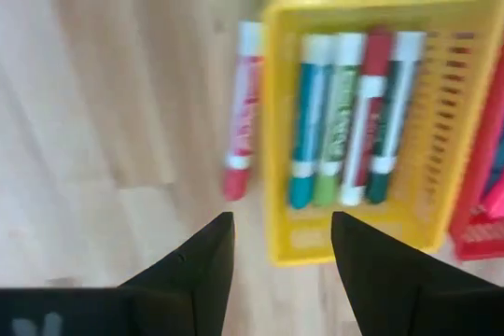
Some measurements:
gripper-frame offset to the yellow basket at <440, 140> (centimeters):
right by 10.2 / up by 0.8 / forward by 8.1
